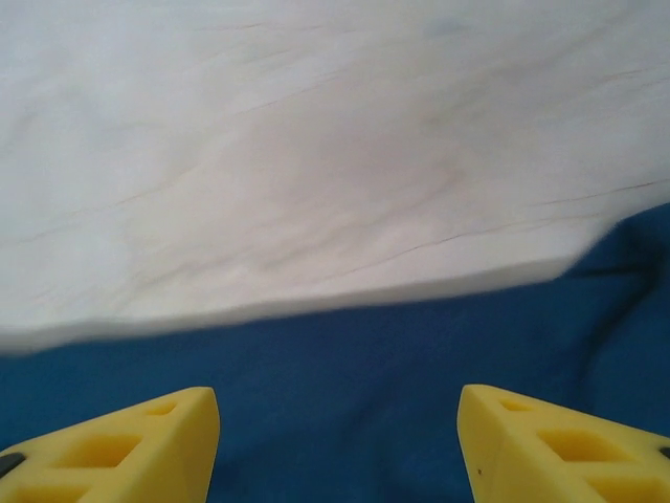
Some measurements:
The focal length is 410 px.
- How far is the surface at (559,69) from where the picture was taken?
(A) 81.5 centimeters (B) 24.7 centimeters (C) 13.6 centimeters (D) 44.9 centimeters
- C
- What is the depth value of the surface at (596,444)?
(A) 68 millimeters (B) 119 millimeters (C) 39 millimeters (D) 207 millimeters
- A
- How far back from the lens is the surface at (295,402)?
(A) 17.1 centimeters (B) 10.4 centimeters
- A
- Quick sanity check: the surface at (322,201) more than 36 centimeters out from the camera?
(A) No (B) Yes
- A
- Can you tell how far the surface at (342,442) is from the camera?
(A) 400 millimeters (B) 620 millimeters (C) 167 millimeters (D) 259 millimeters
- C
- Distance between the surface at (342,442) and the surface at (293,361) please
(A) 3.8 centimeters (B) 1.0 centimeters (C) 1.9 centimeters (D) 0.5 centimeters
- A
